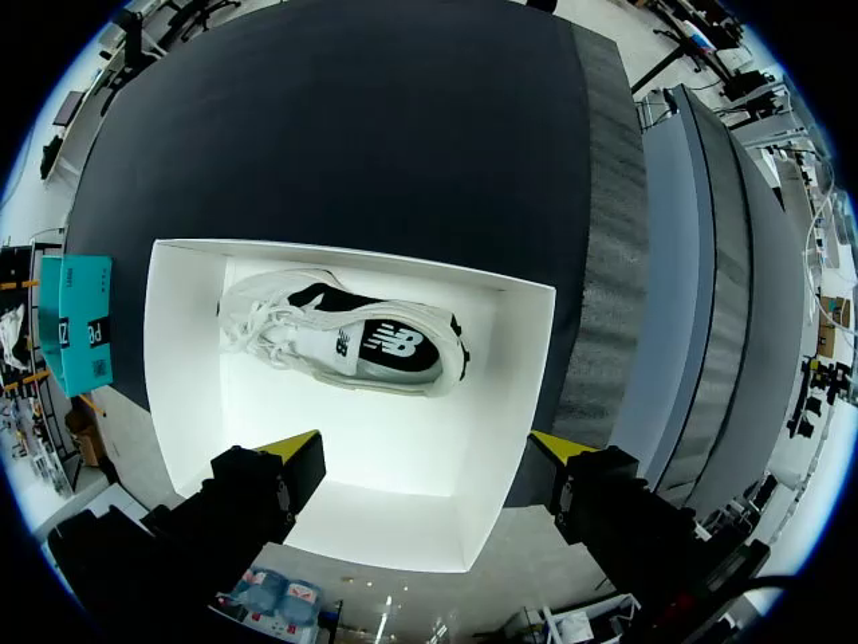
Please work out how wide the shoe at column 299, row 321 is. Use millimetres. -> Roughly 87 millimetres.
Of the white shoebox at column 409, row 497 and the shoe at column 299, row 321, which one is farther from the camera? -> The white shoebox.
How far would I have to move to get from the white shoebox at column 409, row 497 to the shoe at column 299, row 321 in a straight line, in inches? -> Roughly 11 inches.
